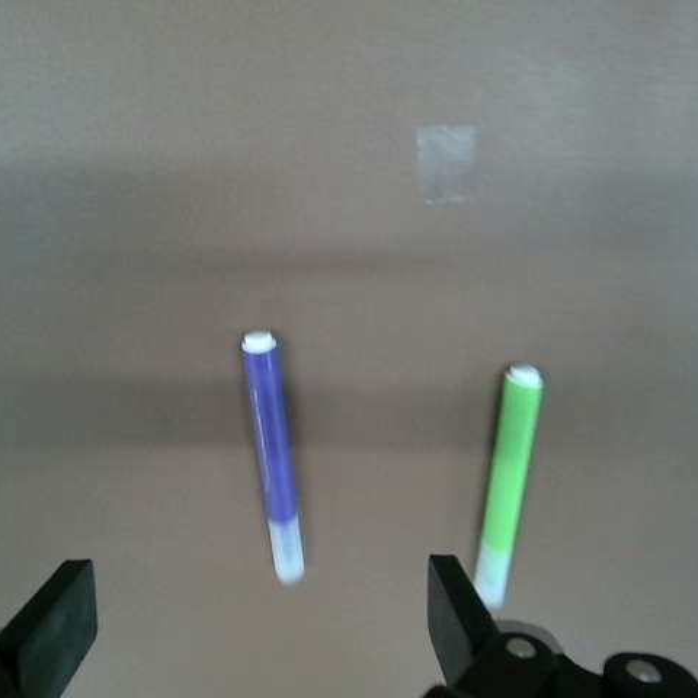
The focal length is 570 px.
Counting everything to the gripper's left as seen by the camera, is the light green pen at (x=522, y=386) one of the things counted?
No

Always grabbing the leftmost remaining item in view, which of the purple marker pen at (x=261, y=355) or the light green pen at (x=522, y=386) gets picked second?
The light green pen

